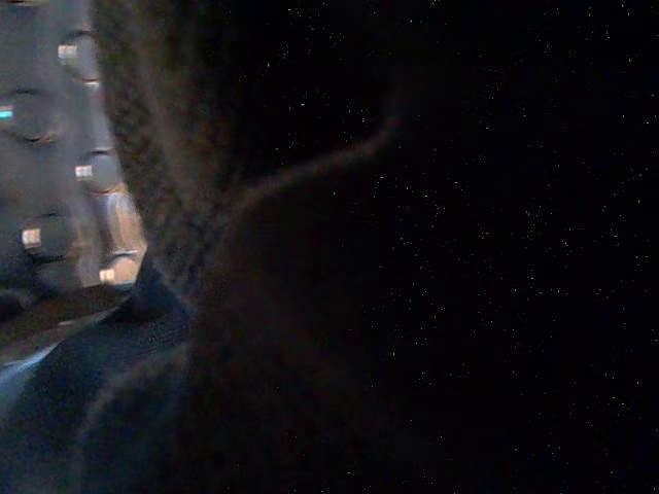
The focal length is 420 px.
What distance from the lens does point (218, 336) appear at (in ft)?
0.222

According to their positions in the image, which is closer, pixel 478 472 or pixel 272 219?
pixel 478 472

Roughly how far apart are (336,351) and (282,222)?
3.0 cm

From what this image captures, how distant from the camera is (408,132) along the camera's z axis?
0.077 meters

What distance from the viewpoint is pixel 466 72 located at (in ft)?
0.187

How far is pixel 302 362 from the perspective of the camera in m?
0.062

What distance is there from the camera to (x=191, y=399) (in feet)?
0.184

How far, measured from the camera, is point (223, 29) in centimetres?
6.6

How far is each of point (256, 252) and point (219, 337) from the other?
0.065ft

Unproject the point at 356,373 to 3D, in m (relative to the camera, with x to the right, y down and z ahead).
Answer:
(0.004, 0.020, 0.063)

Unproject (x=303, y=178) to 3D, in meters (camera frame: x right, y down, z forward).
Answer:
(-0.005, -0.013, 0.085)

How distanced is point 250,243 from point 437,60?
4.7 cm

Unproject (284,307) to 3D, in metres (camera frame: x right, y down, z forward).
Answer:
(-0.008, 0.012, 0.074)

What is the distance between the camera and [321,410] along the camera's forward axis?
0.062 m

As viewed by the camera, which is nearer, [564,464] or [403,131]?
[564,464]

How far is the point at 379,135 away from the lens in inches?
3.24

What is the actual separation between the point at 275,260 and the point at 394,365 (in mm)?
31

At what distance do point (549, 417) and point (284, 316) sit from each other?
4.1cm

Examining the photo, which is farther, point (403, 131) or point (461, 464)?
point (403, 131)

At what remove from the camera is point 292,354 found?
0.064 meters
